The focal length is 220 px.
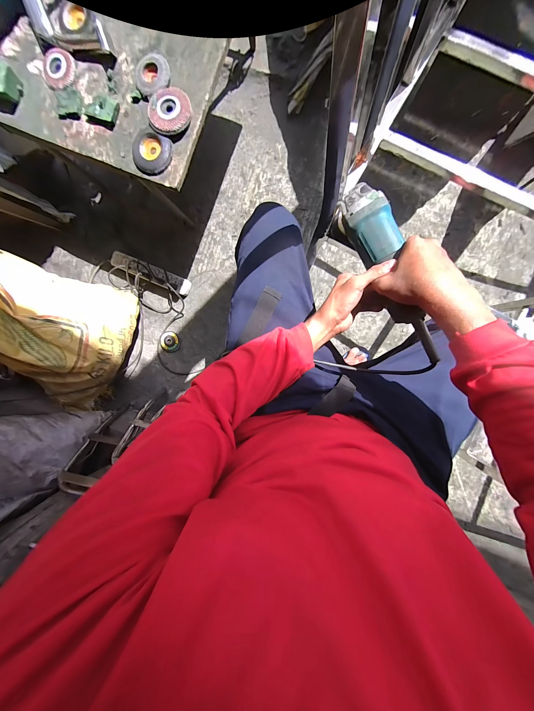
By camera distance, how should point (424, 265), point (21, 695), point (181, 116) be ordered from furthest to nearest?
point (181, 116) → point (424, 265) → point (21, 695)

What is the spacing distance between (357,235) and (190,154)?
1.473 feet

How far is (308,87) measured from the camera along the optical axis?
802 mm

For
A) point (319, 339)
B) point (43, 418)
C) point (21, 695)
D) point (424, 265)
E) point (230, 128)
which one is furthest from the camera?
point (230, 128)

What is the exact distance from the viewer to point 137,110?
1.695ft

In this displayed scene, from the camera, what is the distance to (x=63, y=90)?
524 mm

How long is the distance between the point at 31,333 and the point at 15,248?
1.596 feet

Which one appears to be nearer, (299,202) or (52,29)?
(52,29)

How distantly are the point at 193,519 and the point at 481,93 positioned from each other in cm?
134.3

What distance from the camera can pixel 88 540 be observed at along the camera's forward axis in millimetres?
136

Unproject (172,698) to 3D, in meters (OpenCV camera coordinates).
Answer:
(-0.040, 0.147, 0.096)

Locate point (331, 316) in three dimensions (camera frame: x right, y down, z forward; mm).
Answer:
(98, -60, 341)

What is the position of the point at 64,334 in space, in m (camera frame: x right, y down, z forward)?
(-0.650, -0.069, 0.722)

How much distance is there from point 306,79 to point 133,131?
0.697m

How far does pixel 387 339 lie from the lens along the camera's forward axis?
2.900 feet

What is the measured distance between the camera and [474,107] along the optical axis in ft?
2.446

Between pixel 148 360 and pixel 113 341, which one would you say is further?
pixel 148 360

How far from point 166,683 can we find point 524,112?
143.4cm

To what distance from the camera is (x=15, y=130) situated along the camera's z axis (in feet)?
1.950

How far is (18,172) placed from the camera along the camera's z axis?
0.782m

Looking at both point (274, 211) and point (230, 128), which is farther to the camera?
point (230, 128)

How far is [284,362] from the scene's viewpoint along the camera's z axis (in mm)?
334

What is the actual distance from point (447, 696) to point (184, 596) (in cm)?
13.7
